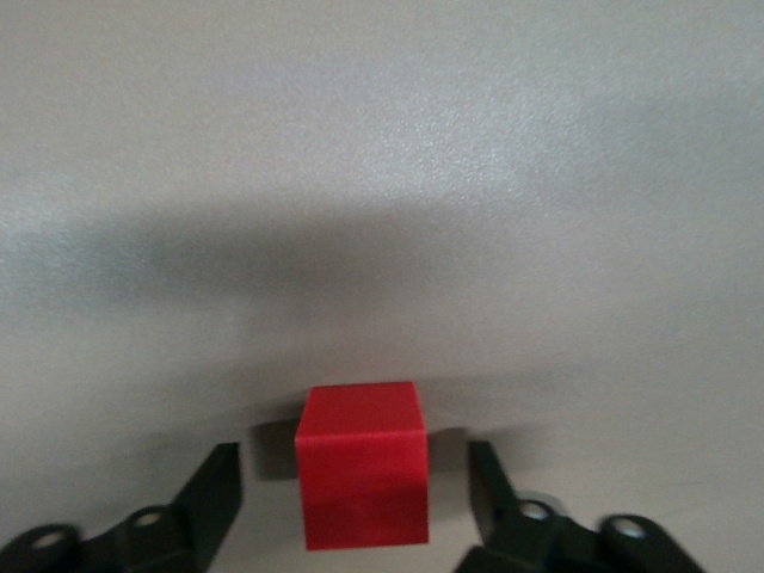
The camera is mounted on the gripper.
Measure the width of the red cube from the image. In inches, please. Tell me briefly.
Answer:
1.4 inches, roughly.
